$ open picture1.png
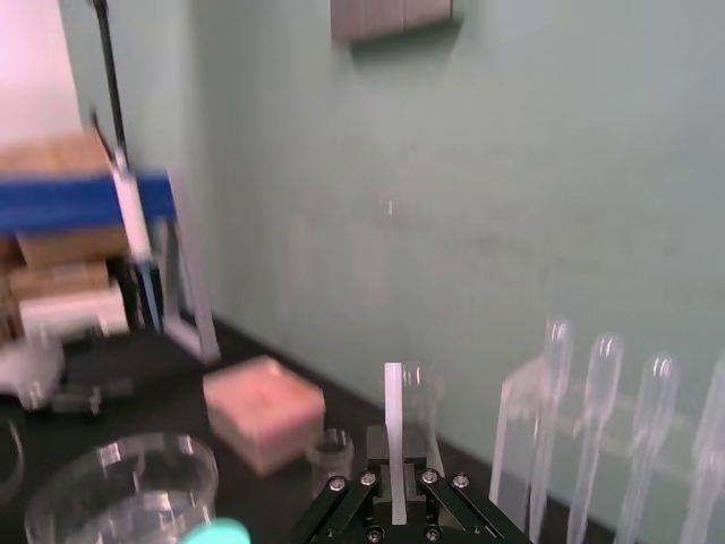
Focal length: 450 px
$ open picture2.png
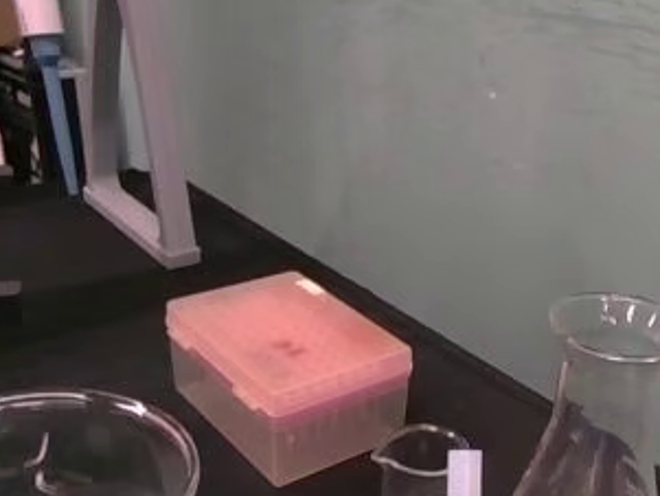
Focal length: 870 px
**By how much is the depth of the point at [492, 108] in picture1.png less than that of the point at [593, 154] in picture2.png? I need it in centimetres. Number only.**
11.9

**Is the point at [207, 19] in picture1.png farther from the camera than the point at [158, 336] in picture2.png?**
Yep

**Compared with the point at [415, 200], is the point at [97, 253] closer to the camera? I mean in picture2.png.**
Yep

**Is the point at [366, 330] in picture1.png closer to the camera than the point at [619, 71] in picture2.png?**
Nope

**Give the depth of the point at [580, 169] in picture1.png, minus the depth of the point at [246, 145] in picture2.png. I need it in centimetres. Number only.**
-75.7

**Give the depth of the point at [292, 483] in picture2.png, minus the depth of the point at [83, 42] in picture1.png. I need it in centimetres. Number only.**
-159.6

